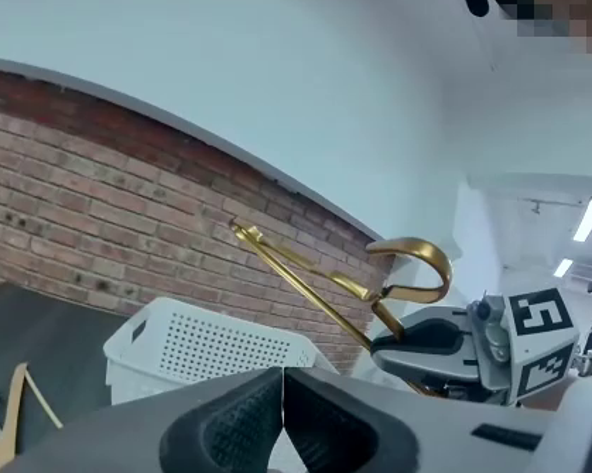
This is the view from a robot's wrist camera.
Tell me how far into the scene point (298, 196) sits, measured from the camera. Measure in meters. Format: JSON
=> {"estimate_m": 0.966}
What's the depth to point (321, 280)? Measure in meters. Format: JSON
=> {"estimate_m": 1.083}
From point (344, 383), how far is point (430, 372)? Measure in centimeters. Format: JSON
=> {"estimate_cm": 15.5}
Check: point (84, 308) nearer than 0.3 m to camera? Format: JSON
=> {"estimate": false}
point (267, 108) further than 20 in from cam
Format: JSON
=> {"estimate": true}
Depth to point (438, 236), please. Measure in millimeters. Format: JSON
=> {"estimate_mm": 1250}
